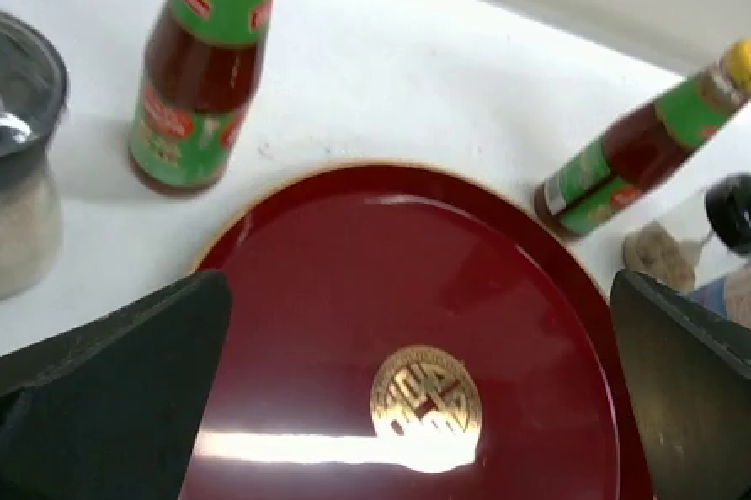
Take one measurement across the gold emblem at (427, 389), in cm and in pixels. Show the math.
Actual size ≈ 5.3 cm
Opposite edges: (422, 437), (433, 347)
Size in pixels = √((433 - 422)² + (437 - 347)²) = 91 px
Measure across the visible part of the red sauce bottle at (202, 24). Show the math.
Actual size ≈ 4.4 cm
Opposite edges: (160, 15), (265, 39)
Size in pixels = √((265 - 160)² + (39 - 15)²) = 108 px
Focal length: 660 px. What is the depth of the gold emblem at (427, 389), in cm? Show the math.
Distance from the camera = focal length × actual size / size in pixels = 660 × 5.3 / 91 = 38.4 cm
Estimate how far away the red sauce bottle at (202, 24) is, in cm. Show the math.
Distance from the camera = focal length × actual size / size in pixels = 660 × 4.4 / 108 = 26.9 cm
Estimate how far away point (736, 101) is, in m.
0.375
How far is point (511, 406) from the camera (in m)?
0.404
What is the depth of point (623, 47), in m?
0.671
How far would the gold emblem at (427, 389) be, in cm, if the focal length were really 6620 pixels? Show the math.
Distance from the camera = focal length × actual size / size in pixels = 6620 × 5.3 / 91 = 385.6 cm
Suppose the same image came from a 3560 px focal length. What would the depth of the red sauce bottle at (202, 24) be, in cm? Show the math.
Distance from the camera = focal length × actual size / size in pixels = 3560 × 4.4 / 108 = 145.0 cm
